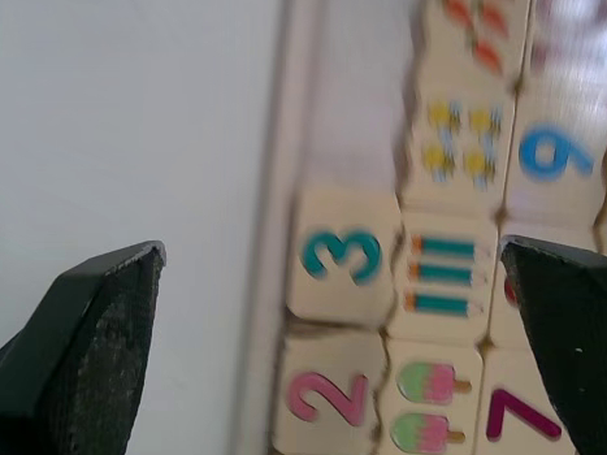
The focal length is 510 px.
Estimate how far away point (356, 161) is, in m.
0.140
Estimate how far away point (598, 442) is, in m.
0.073
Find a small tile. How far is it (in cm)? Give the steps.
Pixel: (333, 368)
Endpoints: (278, 388), (373, 399)
Size in the image = √((373 - 278)² + (399 - 388)²) = 96 px
Physical size ≈ 2.6 cm
Depth = focal length · physical size / size in the image = 510 · 2.6 / 96 = 13.8 cm
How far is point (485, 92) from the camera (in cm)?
14.0
